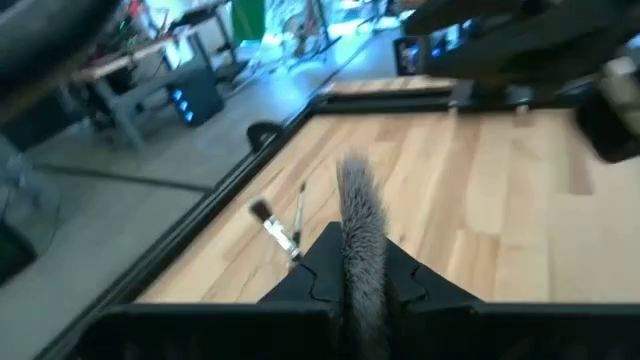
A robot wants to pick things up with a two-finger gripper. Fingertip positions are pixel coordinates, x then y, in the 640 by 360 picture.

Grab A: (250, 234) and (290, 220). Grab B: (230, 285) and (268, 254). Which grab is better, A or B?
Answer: A

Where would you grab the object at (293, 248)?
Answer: [[255, 249], [295, 212]]

